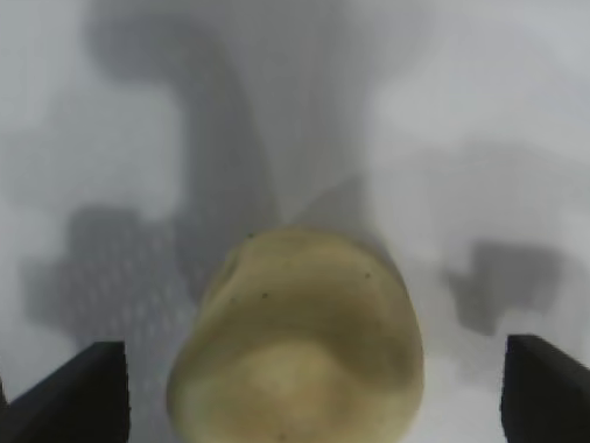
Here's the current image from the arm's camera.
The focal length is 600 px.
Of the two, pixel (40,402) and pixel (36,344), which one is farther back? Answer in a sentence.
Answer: Seen from the camera, of pixel (40,402) and pixel (36,344) the further one is pixel (36,344).
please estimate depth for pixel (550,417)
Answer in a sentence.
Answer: The distance between the lens and pixel (550,417) is 10.1cm.
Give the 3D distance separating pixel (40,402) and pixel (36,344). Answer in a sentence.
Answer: The direct distance between pixel (40,402) and pixel (36,344) works out to 10.3cm.
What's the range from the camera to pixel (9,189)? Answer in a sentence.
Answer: The distance between the camera and pixel (9,189) comes out to 17.9cm.
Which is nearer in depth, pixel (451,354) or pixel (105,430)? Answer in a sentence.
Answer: Of pixel (451,354) and pixel (105,430), nearest the camera position is pixel (105,430).
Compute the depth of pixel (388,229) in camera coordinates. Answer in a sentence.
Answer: The depth of pixel (388,229) is 15.0cm.
